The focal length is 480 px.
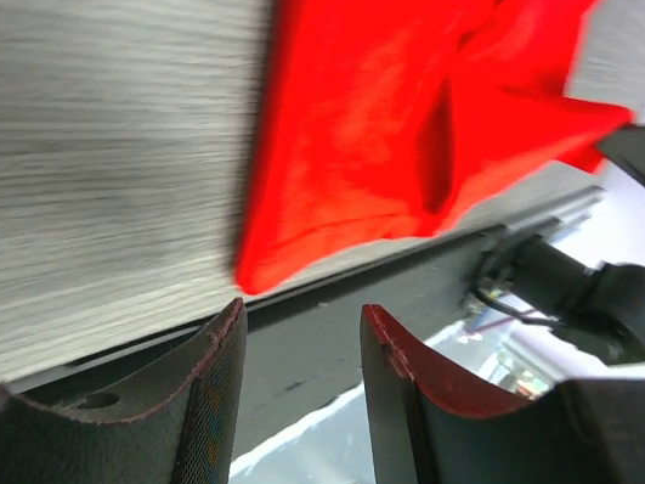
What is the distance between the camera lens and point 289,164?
0.17 metres

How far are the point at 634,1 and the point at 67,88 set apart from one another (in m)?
0.38

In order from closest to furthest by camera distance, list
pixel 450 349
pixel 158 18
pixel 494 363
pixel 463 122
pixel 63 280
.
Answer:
1. pixel 158 18
2. pixel 63 280
3. pixel 463 122
4. pixel 450 349
5. pixel 494 363

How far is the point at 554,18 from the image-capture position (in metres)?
0.24

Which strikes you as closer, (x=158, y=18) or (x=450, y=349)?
(x=158, y=18)

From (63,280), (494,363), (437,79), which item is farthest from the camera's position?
(494,363)

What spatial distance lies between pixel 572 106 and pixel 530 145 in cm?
3.5

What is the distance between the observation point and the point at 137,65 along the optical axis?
0.367 feet

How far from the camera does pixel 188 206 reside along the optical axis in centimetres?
14.8

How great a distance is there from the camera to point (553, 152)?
0.25 m

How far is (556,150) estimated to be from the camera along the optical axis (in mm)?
248

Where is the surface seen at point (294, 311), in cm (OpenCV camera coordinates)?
(-1.4, 3.5, 23.5)

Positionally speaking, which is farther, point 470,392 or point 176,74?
point 176,74

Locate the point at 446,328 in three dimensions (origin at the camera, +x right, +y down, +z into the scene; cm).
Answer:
(12.4, 8.7, 47.9)

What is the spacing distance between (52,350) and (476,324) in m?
0.49

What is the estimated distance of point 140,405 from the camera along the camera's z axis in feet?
0.23

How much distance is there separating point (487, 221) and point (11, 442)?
389 millimetres

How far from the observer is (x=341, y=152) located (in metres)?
0.19

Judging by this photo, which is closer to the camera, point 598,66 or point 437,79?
point 437,79

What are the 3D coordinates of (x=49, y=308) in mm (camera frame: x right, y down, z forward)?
(-77, 19, 132)

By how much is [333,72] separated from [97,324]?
111 mm

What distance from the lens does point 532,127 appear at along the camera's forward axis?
0.24 m
